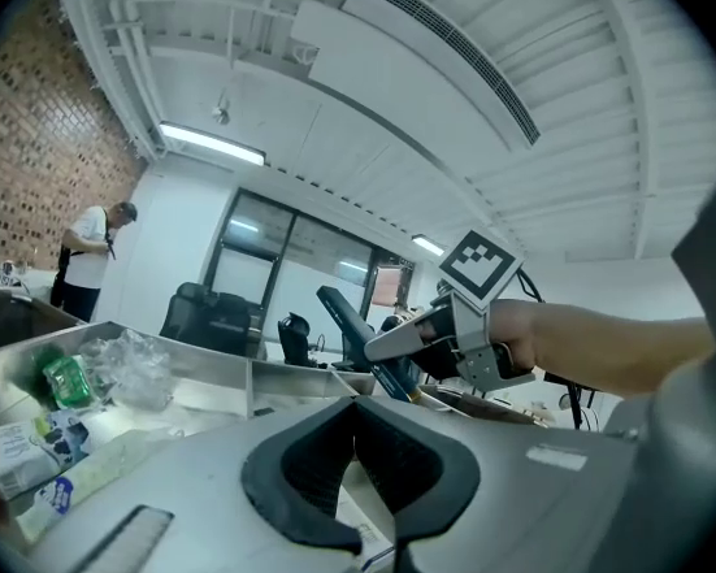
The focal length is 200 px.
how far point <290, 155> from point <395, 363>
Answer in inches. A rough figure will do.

Close to 103 inches.

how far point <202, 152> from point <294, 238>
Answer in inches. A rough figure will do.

Close to 72 inches.

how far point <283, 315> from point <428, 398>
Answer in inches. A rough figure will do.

Close to 106 inches.

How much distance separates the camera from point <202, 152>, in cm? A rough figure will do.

It's 187 centimeters away.

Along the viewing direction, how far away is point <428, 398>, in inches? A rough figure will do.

18 inches from the camera.

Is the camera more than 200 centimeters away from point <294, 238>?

Yes.

